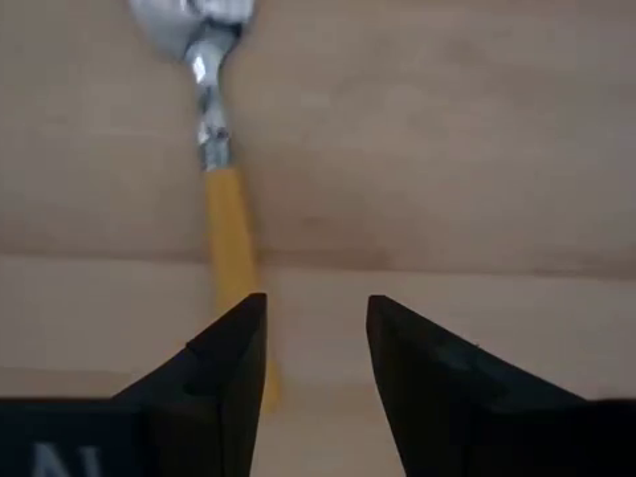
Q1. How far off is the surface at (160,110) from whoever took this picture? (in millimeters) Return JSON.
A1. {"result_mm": 147}

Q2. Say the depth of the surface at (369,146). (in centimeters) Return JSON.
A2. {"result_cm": 15.6}

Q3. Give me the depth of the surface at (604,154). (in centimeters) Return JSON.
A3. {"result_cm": 16.4}

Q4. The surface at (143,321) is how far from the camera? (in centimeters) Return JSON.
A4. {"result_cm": 16.2}

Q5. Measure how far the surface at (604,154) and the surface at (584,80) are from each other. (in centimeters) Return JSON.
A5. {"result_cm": 2.8}

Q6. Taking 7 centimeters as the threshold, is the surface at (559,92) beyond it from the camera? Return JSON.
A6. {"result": true}

